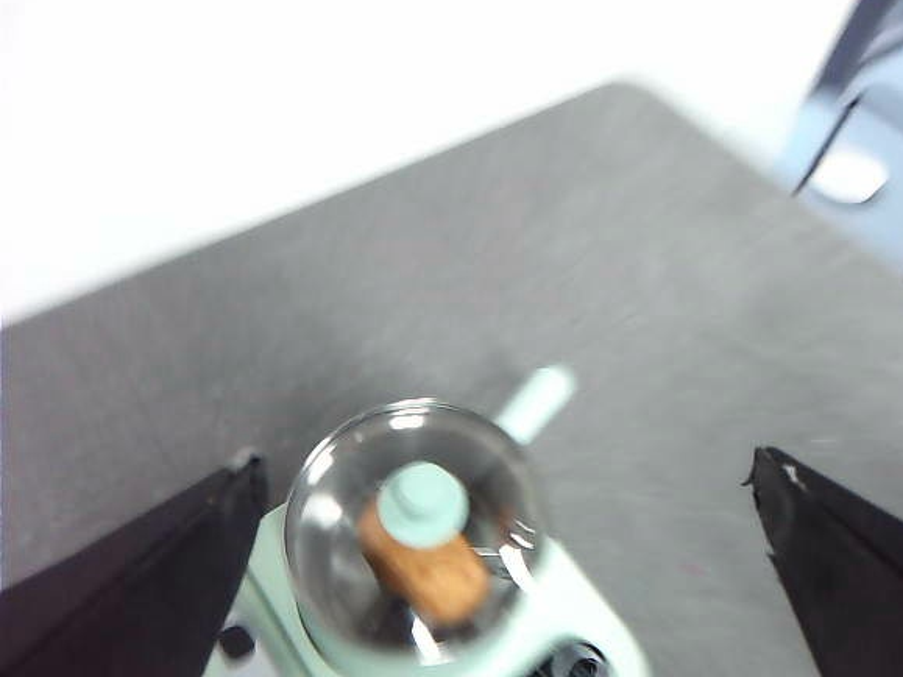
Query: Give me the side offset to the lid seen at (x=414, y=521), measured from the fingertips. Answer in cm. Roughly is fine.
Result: 5 centimetres to the left
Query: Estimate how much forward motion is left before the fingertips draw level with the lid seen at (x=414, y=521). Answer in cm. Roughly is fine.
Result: about 22 centimetres
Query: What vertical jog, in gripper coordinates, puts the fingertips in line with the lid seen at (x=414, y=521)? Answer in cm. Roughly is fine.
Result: 18 centimetres down
